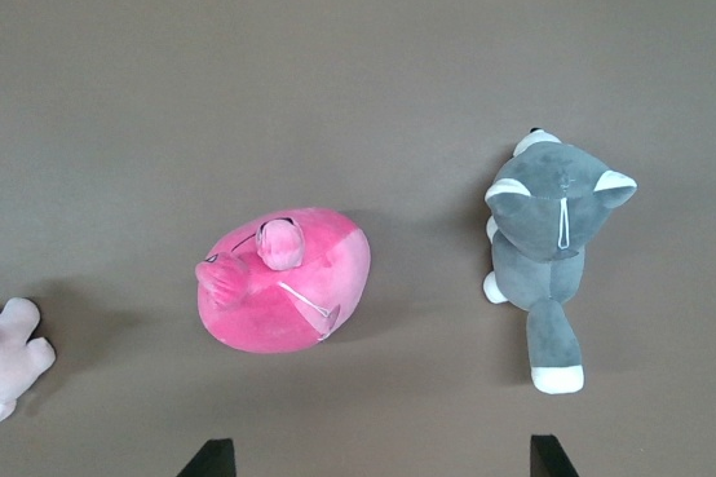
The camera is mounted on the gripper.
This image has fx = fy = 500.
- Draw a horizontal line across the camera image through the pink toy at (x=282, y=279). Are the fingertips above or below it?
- below
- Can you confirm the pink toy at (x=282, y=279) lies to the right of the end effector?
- no
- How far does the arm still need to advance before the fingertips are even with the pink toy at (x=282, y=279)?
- 30.4 cm
